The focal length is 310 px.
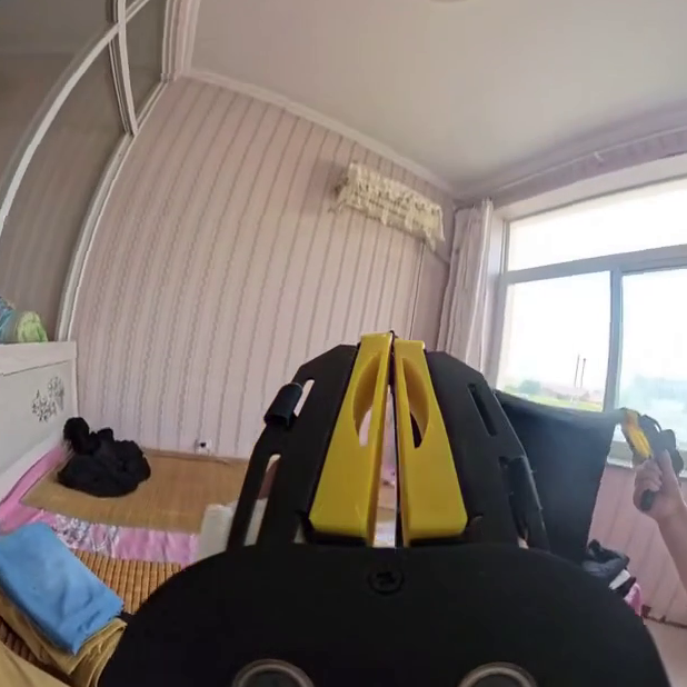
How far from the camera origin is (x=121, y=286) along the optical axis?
174.4 centimetres

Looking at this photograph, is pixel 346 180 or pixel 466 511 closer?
pixel 466 511

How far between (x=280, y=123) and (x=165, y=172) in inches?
35.68

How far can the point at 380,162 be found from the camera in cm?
242.5

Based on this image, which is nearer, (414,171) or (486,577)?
(486,577)

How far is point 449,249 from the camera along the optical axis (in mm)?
2885

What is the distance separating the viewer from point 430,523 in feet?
0.197

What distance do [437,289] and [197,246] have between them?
2102 millimetres

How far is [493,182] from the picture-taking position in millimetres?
2522

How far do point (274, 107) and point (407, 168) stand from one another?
1.285 meters

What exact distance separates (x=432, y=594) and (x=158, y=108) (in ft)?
8.595

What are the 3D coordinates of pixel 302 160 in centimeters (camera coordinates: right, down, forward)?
(-34.7, -135.3, 212.5)

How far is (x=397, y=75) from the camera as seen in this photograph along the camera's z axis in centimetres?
158.0

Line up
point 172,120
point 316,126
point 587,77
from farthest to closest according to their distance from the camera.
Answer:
point 316,126
point 172,120
point 587,77

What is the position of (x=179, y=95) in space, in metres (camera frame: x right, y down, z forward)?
(-1.235, -1.682, 1.641)

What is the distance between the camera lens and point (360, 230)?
2.421 m

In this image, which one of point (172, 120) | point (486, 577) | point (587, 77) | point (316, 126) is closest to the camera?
point (486, 577)

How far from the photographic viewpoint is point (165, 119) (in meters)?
1.646

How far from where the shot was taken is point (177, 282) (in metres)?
1.903

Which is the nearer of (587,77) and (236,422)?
(587,77)

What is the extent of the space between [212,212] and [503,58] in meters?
2.075

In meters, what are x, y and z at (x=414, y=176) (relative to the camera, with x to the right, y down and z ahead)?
(0.608, -1.547, 2.598)

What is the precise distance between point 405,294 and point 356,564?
2.753m
